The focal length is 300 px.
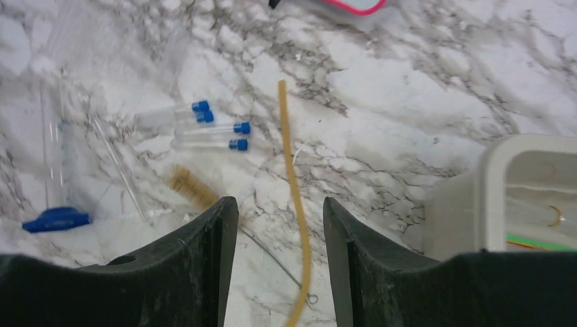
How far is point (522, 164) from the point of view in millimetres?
214

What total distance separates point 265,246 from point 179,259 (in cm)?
24.8

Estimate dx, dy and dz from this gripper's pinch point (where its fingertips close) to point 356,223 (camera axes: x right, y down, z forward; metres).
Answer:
(0.029, 0.002, -0.043)

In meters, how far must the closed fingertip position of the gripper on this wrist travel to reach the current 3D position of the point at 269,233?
0.176

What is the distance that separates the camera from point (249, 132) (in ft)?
1.078

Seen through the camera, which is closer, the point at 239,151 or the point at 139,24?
the point at 239,151

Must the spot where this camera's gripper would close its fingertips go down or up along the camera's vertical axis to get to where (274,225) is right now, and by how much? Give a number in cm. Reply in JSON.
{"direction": "down", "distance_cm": 4.5}

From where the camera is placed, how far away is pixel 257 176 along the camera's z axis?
32.6 centimetres

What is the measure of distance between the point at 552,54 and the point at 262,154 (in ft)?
1.197

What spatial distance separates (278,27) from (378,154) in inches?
7.57

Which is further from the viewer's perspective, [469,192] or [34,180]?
[34,180]

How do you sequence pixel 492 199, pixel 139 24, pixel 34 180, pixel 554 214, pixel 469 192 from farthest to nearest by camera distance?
pixel 139 24 > pixel 34 180 > pixel 554 214 > pixel 469 192 > pixel 492 199

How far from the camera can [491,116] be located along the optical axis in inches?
13.23

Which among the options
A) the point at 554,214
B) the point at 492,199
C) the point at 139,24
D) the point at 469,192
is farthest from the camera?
the point at 139,24

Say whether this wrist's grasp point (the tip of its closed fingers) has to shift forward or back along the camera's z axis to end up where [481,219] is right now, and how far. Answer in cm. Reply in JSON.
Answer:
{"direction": "forward", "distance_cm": 2.9}

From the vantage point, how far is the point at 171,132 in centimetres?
33.3

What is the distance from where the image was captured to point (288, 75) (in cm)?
34.4

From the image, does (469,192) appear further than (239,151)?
No

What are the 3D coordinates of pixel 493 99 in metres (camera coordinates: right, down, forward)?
(0.236, -0.076, 0.339)

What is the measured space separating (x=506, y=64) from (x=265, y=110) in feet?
0.956

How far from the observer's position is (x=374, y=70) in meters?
0.345

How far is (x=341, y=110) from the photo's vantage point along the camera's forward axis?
337 mm

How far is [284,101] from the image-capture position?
0.338 meters

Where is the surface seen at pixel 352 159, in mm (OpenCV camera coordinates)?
(70, -6, 328)

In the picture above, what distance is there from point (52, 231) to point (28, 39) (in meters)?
0.234

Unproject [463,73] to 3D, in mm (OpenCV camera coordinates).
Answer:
(203, -107, 344)

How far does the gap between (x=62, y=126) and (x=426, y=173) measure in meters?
0.416
